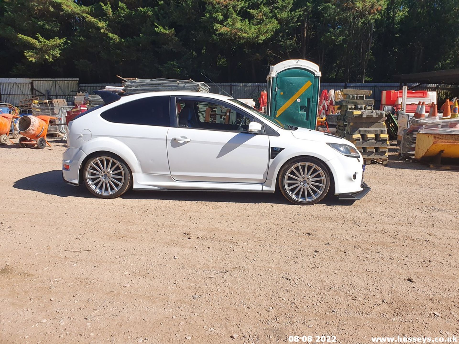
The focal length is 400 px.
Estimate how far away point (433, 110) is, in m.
10.77
